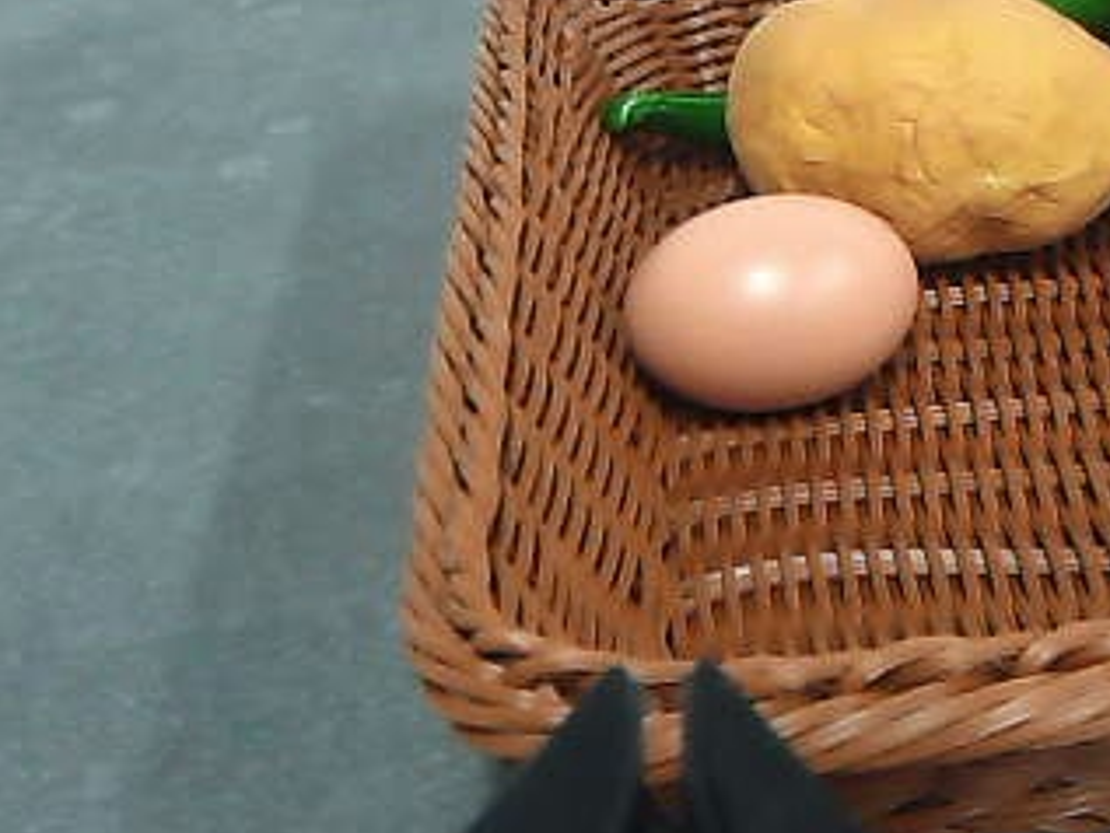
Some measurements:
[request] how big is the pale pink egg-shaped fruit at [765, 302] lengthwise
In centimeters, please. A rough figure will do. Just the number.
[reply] 6
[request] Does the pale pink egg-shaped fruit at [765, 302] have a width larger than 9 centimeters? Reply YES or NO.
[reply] NO.
